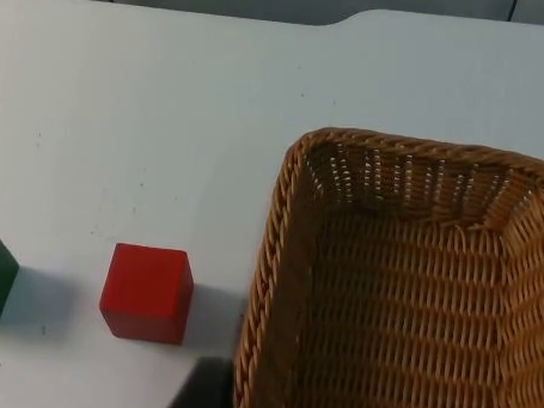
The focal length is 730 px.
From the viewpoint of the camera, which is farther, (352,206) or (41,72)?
(41,72)

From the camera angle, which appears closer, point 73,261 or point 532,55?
point 73,261

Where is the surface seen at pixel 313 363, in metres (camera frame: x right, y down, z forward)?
(0.028, 0.108, 0.493)

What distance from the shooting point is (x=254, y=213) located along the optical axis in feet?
1.854

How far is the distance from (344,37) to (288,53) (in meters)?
0.054

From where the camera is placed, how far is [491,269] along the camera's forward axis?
528mm

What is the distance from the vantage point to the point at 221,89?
2.080 feet

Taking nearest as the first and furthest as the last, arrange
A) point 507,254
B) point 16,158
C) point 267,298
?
point 267,298
point 507,254
point 16,158

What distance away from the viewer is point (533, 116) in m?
0.609

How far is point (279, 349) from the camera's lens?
0.467 metres

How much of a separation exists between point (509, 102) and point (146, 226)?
1.044 ft

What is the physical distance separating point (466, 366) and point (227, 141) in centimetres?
25.8

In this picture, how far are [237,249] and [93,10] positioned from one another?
0.969ft

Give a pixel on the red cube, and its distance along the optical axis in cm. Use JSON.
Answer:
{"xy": [146, 292], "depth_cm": 47.4}

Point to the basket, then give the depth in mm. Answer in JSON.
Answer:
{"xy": [266, 302], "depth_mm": 456}

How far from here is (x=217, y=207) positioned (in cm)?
56.9

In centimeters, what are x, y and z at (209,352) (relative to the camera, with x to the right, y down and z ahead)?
(-4.3, 10.3, 50.5)

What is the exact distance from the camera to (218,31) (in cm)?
67.1

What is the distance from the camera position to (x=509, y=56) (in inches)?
25.37
